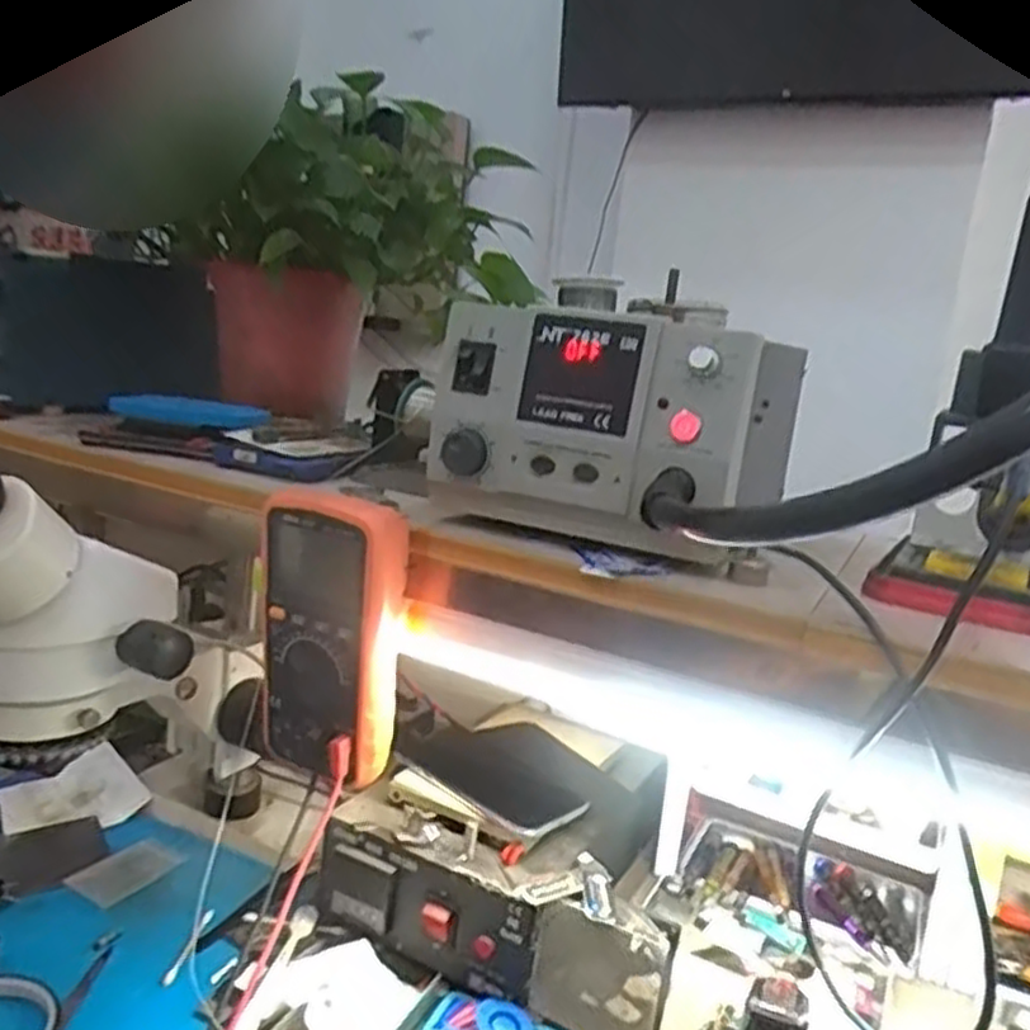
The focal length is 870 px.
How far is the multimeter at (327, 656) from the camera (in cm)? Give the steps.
Endpoints: (339, 492), (321, 773)
Physical size ≈ 18.1 cm
Apparent size = √((339 - 321)² + (773 - 492)²) = 282 px
Depth = focal length × physical size / apparent size = 870 × 18.1 / 282 = 55.8 cm
